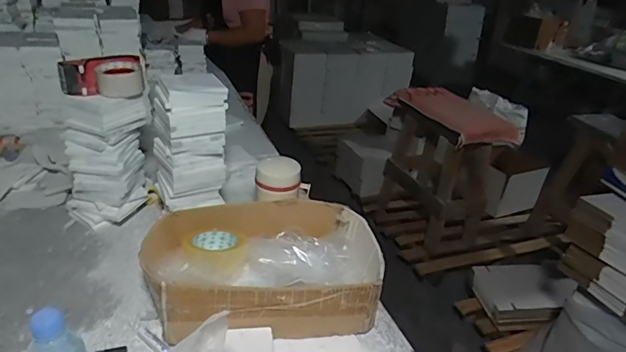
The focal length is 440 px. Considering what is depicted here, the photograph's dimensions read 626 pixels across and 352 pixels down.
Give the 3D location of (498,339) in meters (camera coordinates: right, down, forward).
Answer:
(0.676, 0.594, 1.589)

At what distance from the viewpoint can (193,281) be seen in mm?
612

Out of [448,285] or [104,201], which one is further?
[448,285]

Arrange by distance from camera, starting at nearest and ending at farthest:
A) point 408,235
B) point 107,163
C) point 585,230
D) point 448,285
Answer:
point 107,163 → point 585,230 → point 448,285 → point 408,235

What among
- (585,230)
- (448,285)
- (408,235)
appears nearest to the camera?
(585,230)

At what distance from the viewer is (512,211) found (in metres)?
2.294

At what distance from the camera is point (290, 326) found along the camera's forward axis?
0.659m

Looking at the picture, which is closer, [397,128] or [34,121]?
[34,121]

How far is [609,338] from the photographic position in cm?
117.1

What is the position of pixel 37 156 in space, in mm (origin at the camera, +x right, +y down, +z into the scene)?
(-651, -46, 1034)

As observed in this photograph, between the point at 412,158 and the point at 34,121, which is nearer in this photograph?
the point at 34,121

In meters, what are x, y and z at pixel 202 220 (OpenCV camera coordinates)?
(-0.200, 0.081, 0.788)

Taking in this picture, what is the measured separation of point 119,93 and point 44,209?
1.081 ft

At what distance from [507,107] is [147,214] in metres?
2.227

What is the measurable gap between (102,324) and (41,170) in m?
0.511

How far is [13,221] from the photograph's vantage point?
869 millimetres

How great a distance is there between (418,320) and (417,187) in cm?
58.3

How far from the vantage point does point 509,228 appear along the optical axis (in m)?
2.318

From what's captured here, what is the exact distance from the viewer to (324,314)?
2.157 feet

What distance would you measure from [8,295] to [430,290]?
5.203 ft

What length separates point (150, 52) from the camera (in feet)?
5.010

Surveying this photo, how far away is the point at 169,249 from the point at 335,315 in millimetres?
304

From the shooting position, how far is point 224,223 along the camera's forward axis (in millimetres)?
804
